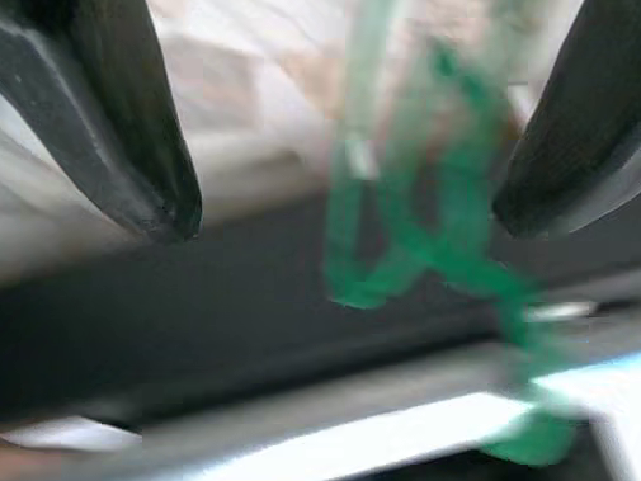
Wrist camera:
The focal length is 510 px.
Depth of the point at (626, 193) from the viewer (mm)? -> about 75mm
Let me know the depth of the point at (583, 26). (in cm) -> about 7.3cm
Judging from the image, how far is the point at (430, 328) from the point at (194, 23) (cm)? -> about 66.5cm
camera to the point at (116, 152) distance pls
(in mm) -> about 70mm
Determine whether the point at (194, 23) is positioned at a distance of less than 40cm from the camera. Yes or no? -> no
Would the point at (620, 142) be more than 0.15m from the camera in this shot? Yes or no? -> no
